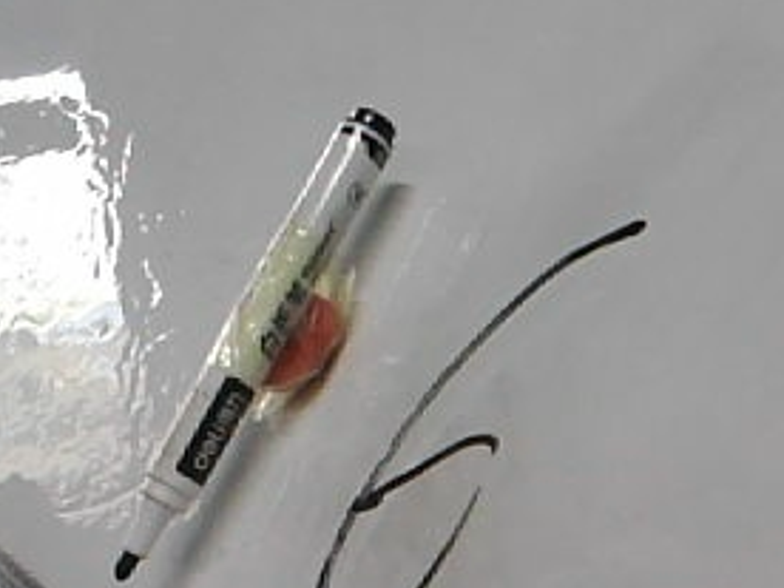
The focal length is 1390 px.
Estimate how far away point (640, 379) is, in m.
0.295
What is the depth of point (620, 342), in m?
0.304
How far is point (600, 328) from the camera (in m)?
0.310
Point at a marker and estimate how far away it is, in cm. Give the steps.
Position in the image: (350, 166)
Edges: (119, 578), (377, 114)
Size in the image = sqrt((377 - 119)^2 + (578 - 114)^2) = 531 px
Actual size ≈ 13.8 cm
Depth = focal length * actual size / size in the image = 1390 * 13.8 / 531 = 36.1 cm
